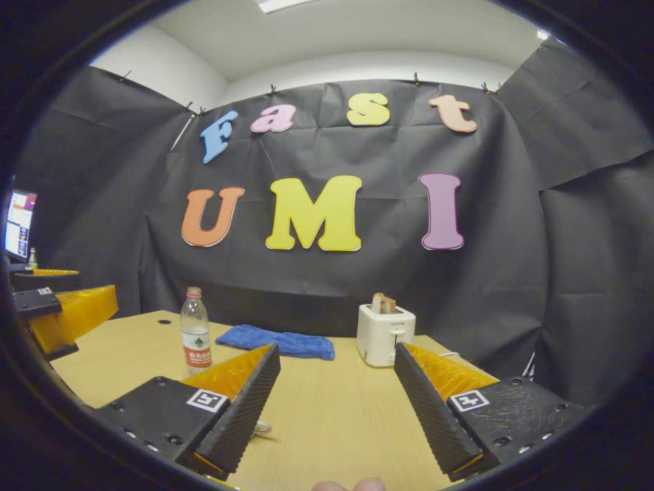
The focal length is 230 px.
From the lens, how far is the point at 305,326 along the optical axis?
30.27 inches

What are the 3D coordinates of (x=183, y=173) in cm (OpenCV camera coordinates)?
(-76.0, -42.5, 95.5)

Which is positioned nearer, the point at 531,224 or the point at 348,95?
the point at 531,224

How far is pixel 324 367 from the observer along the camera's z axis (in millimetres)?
512

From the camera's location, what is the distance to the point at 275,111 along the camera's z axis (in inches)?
37.67

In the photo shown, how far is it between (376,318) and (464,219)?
48.0 cm

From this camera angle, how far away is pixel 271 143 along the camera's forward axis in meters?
0.900

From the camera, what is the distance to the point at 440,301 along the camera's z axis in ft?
2.273

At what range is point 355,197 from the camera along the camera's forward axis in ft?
2.581

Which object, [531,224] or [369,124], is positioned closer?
[531,224]

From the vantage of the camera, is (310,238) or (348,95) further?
(348,95)

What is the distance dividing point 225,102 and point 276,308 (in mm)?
1558

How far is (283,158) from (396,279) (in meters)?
0.708

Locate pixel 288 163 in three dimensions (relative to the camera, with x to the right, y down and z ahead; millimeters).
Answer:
(-164, -386, 869)

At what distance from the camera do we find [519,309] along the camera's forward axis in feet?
1.804

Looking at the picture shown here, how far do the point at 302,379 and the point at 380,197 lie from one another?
0.683 meters

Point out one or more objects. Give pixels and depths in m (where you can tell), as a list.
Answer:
- toaster (384,330): 0.506 m
- water bottle (195,332)
- blue cloth (277,340)

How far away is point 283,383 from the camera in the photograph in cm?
40.9
